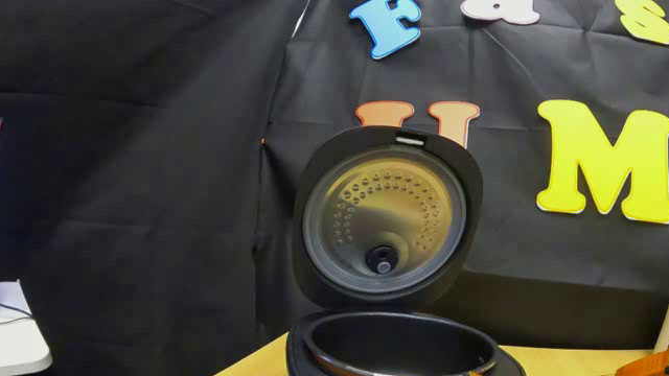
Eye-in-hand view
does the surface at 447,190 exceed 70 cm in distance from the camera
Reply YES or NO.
NO
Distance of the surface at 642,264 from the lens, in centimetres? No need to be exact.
About 47 cm.
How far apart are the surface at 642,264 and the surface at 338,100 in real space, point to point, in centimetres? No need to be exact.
Around 89 cm.
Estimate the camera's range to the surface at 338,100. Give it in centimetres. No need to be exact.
Depth: 92 cm.
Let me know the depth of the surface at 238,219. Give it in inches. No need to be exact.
I'd say 35 in.
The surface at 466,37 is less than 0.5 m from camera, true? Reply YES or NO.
NO
